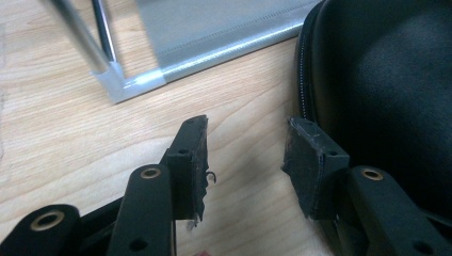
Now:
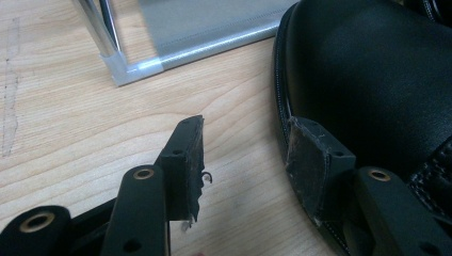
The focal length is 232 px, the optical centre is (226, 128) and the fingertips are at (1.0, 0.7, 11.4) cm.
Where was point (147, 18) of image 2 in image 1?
[146, 20]
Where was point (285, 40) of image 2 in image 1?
[310, 41]
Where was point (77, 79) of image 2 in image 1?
[69, 95]
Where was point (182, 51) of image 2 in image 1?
[187, 61]
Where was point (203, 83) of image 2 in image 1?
[212, 98]
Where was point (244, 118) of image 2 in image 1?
[262, 141]
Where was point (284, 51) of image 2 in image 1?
[309, 54]
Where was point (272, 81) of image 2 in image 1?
[294, 88]
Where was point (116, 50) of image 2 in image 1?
[110, 64]
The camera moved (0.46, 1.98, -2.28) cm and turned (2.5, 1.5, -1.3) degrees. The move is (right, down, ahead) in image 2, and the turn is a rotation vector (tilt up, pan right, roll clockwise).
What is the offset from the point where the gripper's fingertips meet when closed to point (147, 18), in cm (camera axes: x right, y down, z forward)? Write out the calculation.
In image 1: (146, 20)
Lens distortion: small
With the camera's turn undone = (146, 20) rotated by (-2.5, -1.5, 1.3) degrees = (143, 29)
Shift in y = 29 − 18 = 11 px
Pixels from centre = 29 − 128 = -99 px
Depth = (focal length × move down − pixels from centre × move ahead) ÷ shift = (232 × 1.98 − (-99) × (-2.28)) ÷ 11 = (459.36 − 225.72) ÷ 11 = 233.64 ÷ 11 = 21.2 cm
Right of the camera = (x − centre x) × depth ÷ focal length = (147 − 226) × 21.2 ÷ 232 = -7.2 cm
Down from the camera = (y − centre y) × depth ÷ focal length = (18 − 128) × 21.2 ÷ 232 = -10.1 cm
From the fingertips = (right, down, depth) − fingertips = (-7.2, -10.1, 21.2) − (1.0, 0.7, 11.4) = (-8.2, -10.8, 9.8) cm
Between the fingers? no
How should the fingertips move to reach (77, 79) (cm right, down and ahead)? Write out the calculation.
In image 1: (69, 95)
Lens distortion: small
With the camera's turn undone = (69, 95) rotated by (-2.5, -1.5, 1.3) degrees = (62, 101)
Shift in y = 101 − 79 = 22 px
Pixels from centre = 101 − 128 = -27 px
Depth = (focal length × move down − pixels from centre × move ahead) ÷ shift = (232 × 1.98 − (-27) × (-2.28)) ÷ 22 = (459.36 − 61.56) ÷ 22 = 397.8 ÷ 22 = 18.1 cm
Right of the camera = (x − centre x) × depth ÷ focal length = (77 − 226) × 18.1 ÷ 232 = -11.6 cm
Down from the camera = (y − centre y) × depth ÷ focal length = (79 − 128) × 18.1 ÷ 232 = -3.8 cm
From the fingertips = (right, down, depth) − fingertips = (-11.6, -3.8, 18.1) − (1.0, 0.7, 11.4) = (-12.6, -4.5, 6.7) cm
Between the fingers? no
